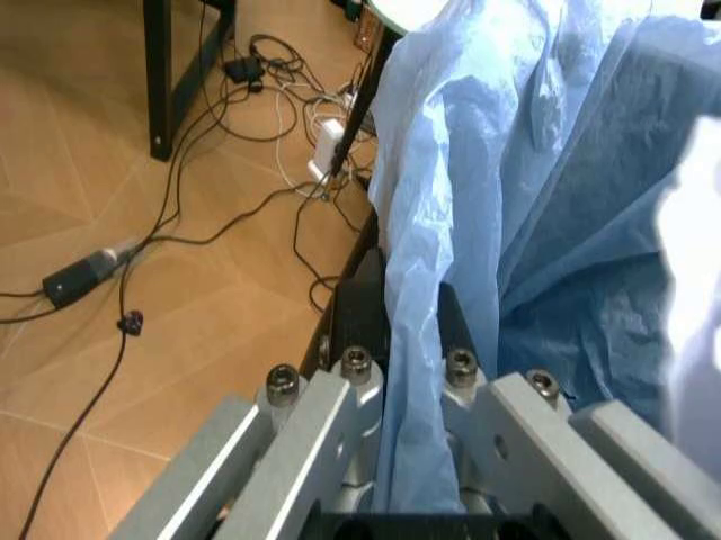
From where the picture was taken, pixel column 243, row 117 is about 138.8 centimeters away.
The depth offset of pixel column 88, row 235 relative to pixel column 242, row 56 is -66.6 centimeters.
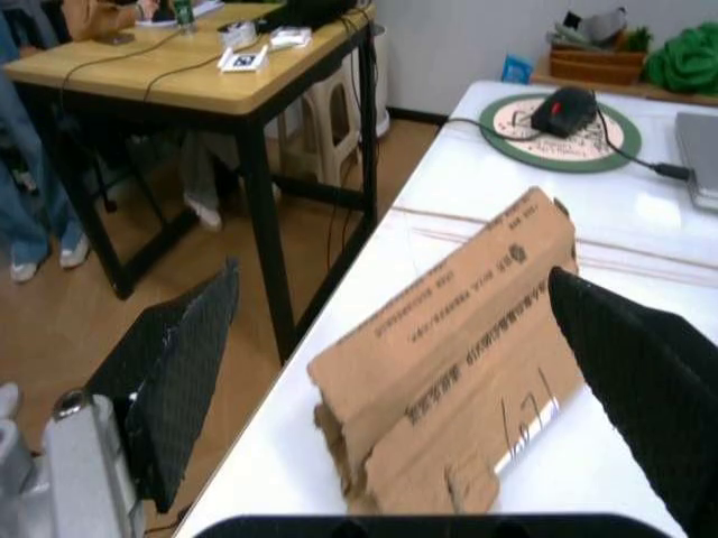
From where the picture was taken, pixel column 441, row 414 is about 21.7 centimeters away.
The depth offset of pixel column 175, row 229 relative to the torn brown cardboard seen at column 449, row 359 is 156.7 centimeters.
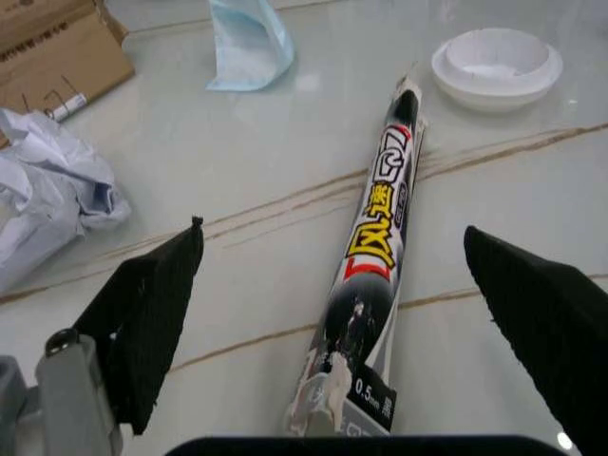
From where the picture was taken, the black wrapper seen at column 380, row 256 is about 14.7 centimeters away.
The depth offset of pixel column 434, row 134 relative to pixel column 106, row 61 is -11.2 centimeters.
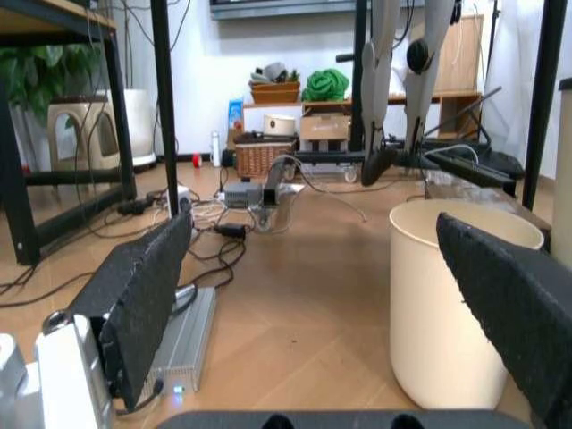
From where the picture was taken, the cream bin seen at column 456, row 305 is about 43.3 centimeters away.
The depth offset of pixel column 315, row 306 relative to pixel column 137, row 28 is -173.3 centimeters.
